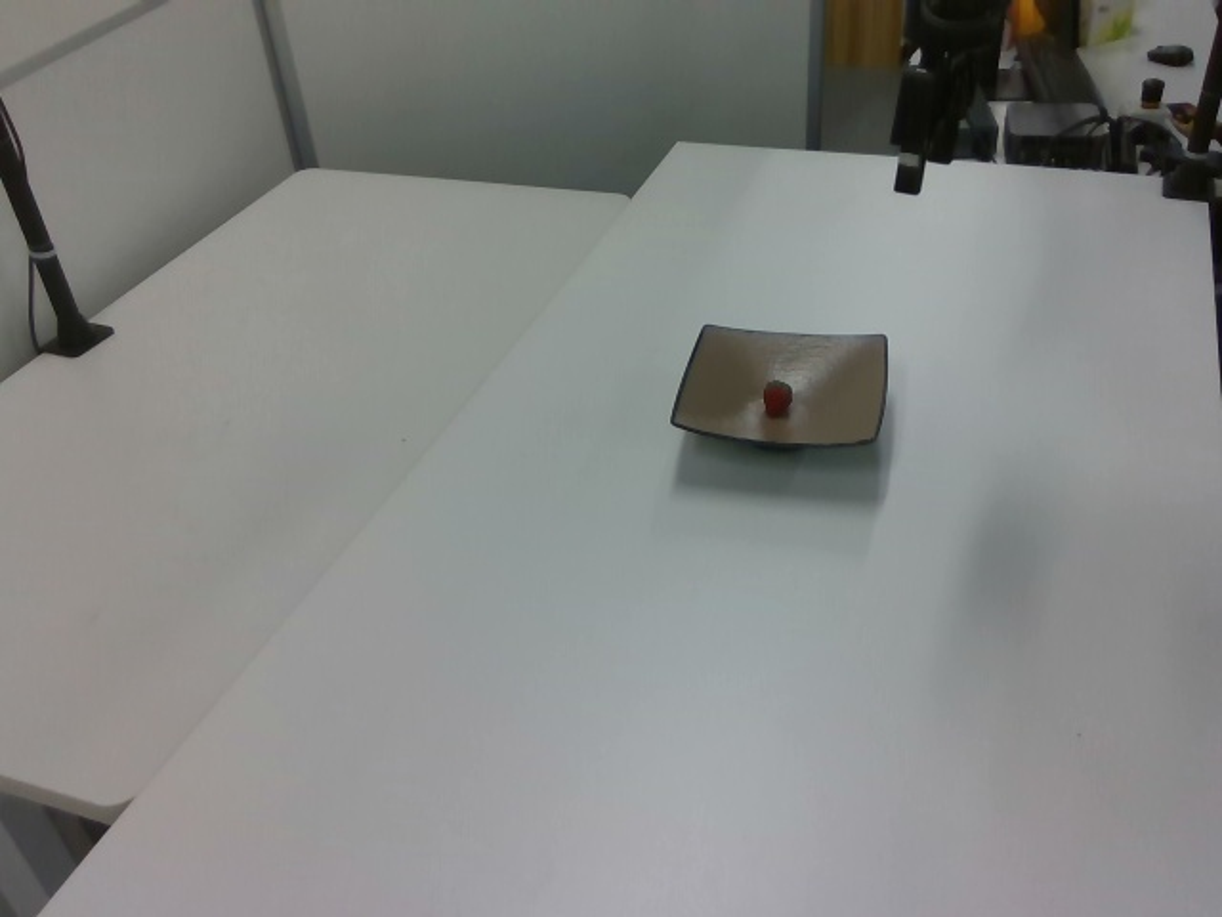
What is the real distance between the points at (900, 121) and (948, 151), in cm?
12.9
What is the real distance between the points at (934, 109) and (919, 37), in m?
0.061
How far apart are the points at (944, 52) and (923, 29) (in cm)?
2.5
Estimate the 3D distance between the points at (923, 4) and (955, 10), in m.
0.027
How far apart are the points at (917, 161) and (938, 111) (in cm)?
4.2
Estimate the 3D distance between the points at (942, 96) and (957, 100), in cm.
6.4
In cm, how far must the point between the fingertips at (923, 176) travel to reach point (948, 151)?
4.6
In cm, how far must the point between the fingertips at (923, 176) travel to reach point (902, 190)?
4.9
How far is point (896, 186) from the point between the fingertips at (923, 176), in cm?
5.0
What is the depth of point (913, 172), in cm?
96.3
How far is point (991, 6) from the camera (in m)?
0.911
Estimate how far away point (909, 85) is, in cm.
91.9
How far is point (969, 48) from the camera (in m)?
0.922
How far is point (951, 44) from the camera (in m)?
0.920
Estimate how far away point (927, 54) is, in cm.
93.2
